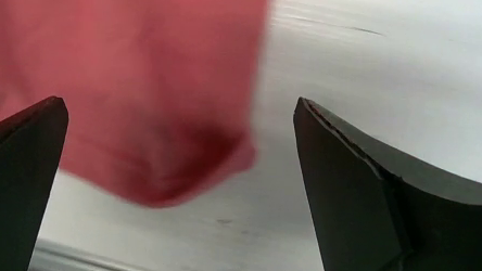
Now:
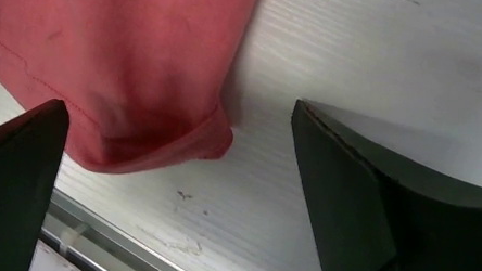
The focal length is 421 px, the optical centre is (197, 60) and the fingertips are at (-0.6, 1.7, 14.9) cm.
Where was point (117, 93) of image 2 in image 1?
[165, 131]
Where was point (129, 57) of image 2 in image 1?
[172, 98]
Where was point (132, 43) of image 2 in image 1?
[173, 84]
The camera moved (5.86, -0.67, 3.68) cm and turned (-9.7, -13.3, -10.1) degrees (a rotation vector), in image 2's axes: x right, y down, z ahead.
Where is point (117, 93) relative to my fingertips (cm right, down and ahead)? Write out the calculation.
Same point in image 1: (165, 131)
Lens distortion: small
Without the rotation = (165, 131) rotated by (9.7, 13.3, 10.1) degrees = (257, 61)
Shift in x = 257 - 117 = 140 px
Pixels from centre = 257 - 197 = 60 px
Depth = (focal length * move right - pixels from centre * move ahead) / shift = (421 * 5.86 - 60 * 3.68) / 140 = (2467.06 - 220.8) / 140 = 2246.26 / 140 = 16.0 cm
Right of the camera = (x - centre x) * depth / focal length = (117 - 197) * 16.0 / 421 = -3.0 cm
Down from the camera = (y - centre y) * depth / focal length = (93 - 60) * 16.0 / 421 = 1.3 cm
Offset = (right, down, depth) - fingertips = (-3.0, 1.3, 16.0) - (-0.6, 1.7, 14.9) = (-2.4, -0.4, 1.1) cm
Would closing now pinch that exact spot? maybe
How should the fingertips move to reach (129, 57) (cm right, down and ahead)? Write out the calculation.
Same point in image 1: (172, 98)
Lens distortion: small
Without the rotation = (172, 98) rotated by (9.7, 13.3, 10.1) degrees = (270, 30)
Shift in x = 270 - 129 = 141 px
Pixels from centre = 270 - 197 = 73 px
Depth = (focal length * move right - pixels from centre * move ahead) / shift = (421 * 5.86 - 73 * 3.68) / 141 = (2467.06 - 268.64) / 141 = 2198.42 / 141 = 15.6 cm
Right of the camera = (x - centre x) * depth / focal length = (129 - 197) * 15.6 / 421 = -2.5 cm
Down from the camera = (y - centre y) * depth / focal length = (57 - 60) * 15.6 / 421 = -0.1 cm
Offset = (right, down, depth) - fingertips = (-2.5, -0.1, 15.6) - (-0.6, 1.7, 14.9) = (-1.9, -1.8, 0.7) cm
Would closing now pinch that exact spot? no
